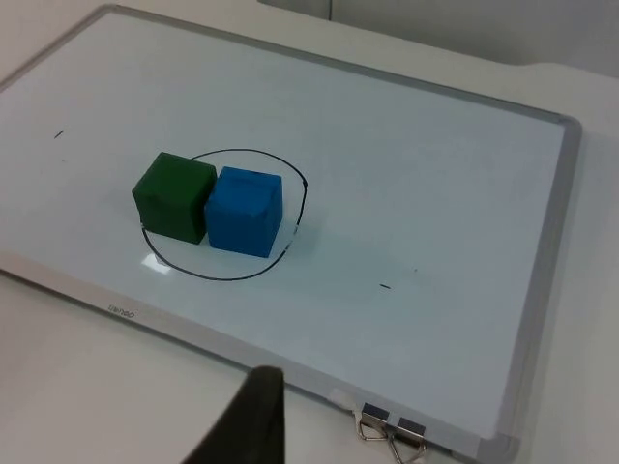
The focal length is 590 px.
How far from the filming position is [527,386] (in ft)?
1.38

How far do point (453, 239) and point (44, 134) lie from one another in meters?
0.41

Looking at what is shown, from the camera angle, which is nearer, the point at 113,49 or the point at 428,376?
the point at 428,376

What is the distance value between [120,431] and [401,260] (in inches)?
9.89

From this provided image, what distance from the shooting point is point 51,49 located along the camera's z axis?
0.69m

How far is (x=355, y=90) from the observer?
0.65 m

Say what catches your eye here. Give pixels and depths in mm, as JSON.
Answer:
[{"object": "binder clip", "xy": [391, 432], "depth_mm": 399}, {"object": "blue cube", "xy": [244, 210], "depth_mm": 454}]

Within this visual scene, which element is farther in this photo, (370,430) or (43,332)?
(43,332)

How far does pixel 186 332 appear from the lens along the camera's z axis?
44.6 cm

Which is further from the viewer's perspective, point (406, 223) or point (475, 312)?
point (406, 223)

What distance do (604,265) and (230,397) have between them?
0.33 metres

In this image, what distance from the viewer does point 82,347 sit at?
0.44 m

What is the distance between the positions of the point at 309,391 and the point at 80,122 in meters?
0.38

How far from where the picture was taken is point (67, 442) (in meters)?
0.39

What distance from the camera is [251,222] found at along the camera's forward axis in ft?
1.50

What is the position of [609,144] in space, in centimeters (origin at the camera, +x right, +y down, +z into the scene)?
(30.6, -10.6, 60.4)

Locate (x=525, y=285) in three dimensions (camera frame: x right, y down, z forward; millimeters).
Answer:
(175, 30, 478)

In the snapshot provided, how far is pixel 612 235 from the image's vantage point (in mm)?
522
